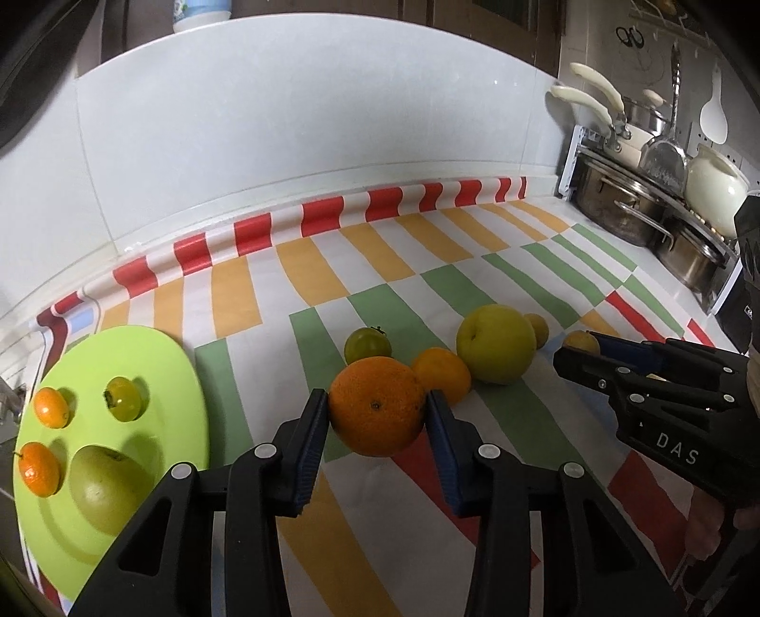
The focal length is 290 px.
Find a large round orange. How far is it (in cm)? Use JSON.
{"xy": [375, 399], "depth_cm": 10.4}
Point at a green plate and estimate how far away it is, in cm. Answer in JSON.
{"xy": [170, 434], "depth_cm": 12.7}
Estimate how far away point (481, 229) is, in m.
0.325
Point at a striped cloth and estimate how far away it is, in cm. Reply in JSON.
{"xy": [262, 322], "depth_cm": 20.8}
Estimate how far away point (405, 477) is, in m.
0.134
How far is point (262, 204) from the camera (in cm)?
26.4
